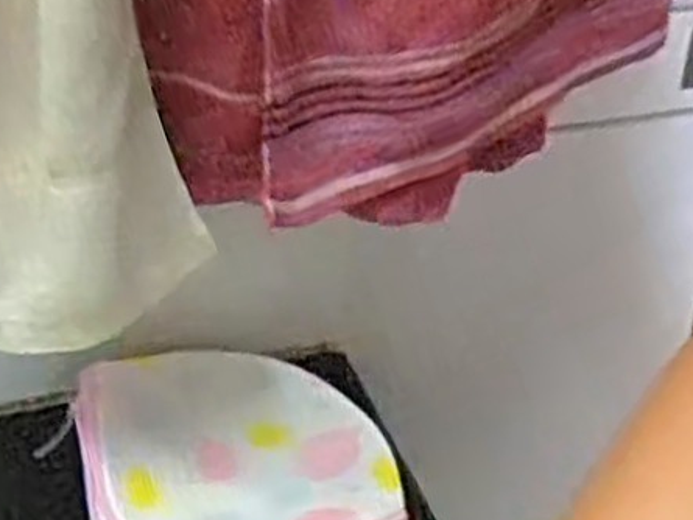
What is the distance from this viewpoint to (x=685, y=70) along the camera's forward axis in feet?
2.555

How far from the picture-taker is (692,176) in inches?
33.26

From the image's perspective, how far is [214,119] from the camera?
0.576 metres

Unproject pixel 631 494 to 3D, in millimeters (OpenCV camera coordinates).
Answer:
(95, 78, 385)

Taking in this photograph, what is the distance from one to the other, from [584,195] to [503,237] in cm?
6.5

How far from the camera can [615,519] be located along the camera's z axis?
38.3 centimetres

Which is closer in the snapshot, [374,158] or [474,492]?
[374,158]

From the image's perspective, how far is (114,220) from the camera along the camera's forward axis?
538 mm

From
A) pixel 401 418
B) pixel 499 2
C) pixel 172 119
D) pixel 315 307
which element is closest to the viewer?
pixel 499 2

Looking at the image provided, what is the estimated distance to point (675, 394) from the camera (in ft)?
1.300

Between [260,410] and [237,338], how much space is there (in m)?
0.078

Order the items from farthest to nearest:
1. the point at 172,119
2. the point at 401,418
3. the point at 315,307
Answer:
the point at 401,418, the point at 315,307, the point at 172,119

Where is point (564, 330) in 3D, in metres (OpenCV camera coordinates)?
(0.170, 0.055, 0.896)

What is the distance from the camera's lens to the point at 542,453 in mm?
938

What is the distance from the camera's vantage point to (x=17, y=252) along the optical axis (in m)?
0.565

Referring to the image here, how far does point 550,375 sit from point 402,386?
0.123 meters

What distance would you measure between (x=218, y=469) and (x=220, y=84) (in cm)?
24.5

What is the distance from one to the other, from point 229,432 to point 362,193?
221mm

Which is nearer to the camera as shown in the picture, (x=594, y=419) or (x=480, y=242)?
(x=480, y=242)

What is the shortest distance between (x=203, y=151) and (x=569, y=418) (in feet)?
1.532

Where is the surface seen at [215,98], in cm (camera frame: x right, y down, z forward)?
(-6.6, -8.1, 57.5)

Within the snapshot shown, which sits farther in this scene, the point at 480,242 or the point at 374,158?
the point at 480,242

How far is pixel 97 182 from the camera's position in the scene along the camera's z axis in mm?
518
